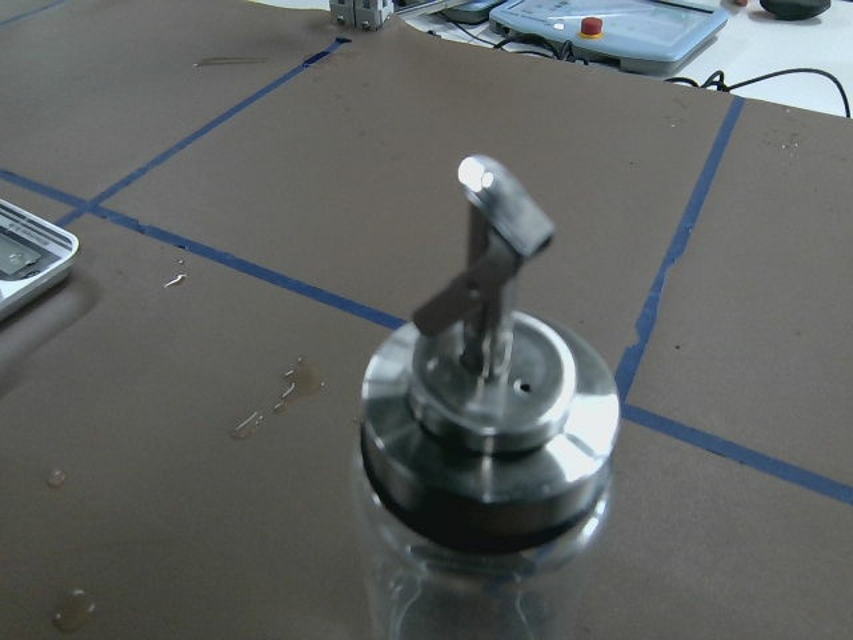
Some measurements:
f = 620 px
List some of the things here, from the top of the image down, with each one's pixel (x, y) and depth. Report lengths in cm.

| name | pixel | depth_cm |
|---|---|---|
| red button | [591, 27] | 84.2 |
| light blue plastic case | [647, 36] | 84.9 |
| glass bottle | [481, 466] | 12.8 |

